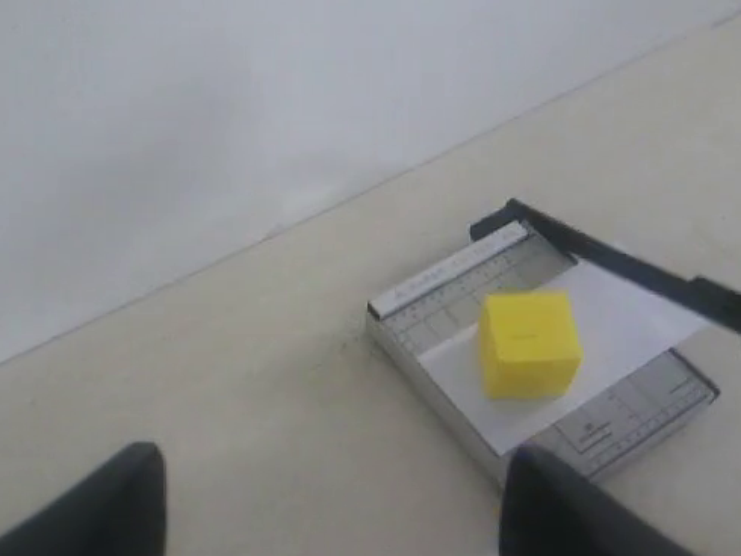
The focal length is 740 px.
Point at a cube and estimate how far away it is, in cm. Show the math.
Pixel: (531, 348)
Endpoints: (527, 294), (532, 398)
Size in pixels = √((532 - 527)² + (398 - 294)²) = 104 px
Real size ≈ 8.1 cm
Depth = focal length × real size / size in pixels = 740 × 8.1 / 104 = 57.6 cm
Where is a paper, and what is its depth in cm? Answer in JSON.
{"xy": [628, 325], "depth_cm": 61.7}
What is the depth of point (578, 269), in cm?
64.9
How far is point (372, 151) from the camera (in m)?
0.716
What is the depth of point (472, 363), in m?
0.602
